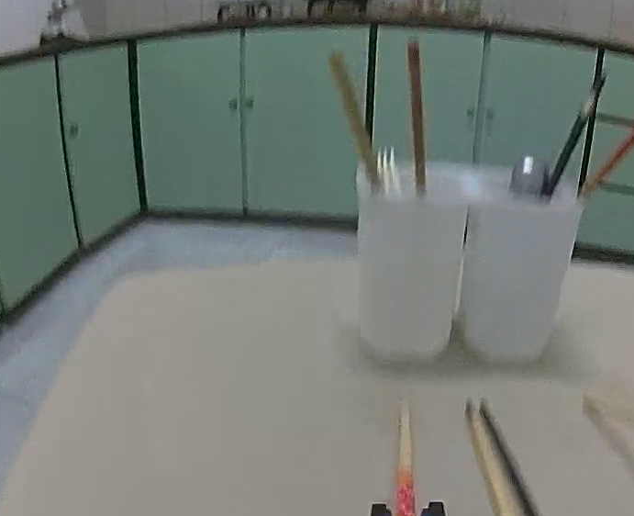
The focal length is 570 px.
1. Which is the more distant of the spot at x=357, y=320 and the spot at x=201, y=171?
The spot at x=201, y=171.
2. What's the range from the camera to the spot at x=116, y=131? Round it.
It's roughly 81 in from the lens.
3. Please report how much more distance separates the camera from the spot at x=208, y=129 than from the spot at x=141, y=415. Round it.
The spot at x=208, y=129 is 69 in farther back.
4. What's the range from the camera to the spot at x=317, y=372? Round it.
Estimated at 15 in.
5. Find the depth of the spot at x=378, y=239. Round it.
It's about 14 in away.
